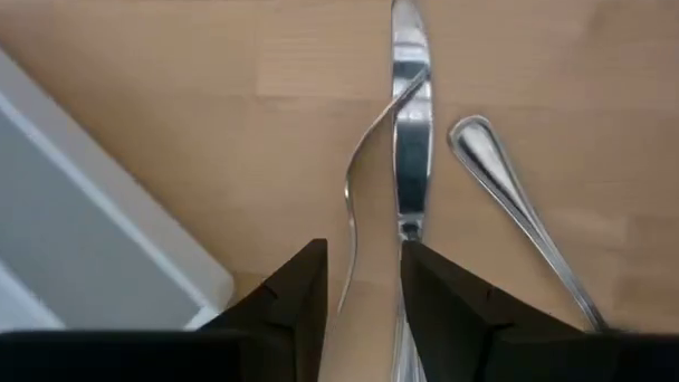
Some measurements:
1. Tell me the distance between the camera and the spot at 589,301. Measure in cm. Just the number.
17.9
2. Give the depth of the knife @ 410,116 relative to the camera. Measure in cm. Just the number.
17.8
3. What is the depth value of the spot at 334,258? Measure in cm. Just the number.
19.2
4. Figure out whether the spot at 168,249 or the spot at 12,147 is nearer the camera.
spot at 168,249
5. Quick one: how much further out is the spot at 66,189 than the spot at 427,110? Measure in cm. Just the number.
2.7
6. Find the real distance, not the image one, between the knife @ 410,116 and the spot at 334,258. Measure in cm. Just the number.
8.2
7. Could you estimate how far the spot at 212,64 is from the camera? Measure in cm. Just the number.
18.7
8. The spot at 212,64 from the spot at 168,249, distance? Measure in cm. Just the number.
9.7
